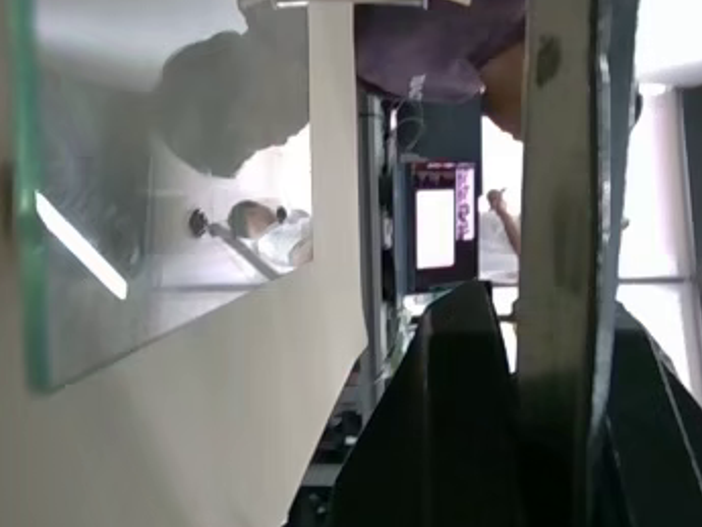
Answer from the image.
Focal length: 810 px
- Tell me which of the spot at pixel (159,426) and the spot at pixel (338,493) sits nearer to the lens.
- The spot at pixel (338,493).
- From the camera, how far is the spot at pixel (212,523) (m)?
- 0.300 m.
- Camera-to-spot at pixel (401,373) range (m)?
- 0.072 m.
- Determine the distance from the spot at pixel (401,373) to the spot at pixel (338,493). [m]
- 0.013 m.
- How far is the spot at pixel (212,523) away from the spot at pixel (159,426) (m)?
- 0.071 m.
